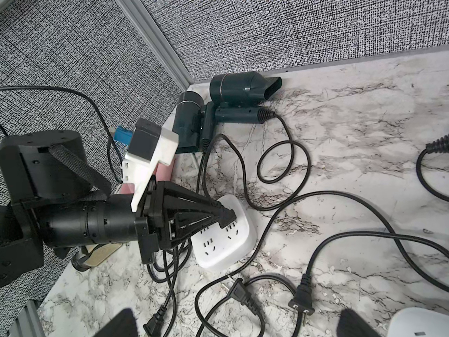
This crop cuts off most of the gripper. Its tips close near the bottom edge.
Does the TCP fall short of the plug seen at x=300, y=302 after 5 centimeters along its heading?
A. No B. Yes
Answer: B.
What's the distance from my viewpoint to the white power strip seen at x=220, y=246?
A. 17.8 centimeters B. 34.6 centimeters
Answer: B.
Looking at the gripper, is the white power strip seen at x=220, y=246 off to its left or its right?
A. left B. right
Answer: A.
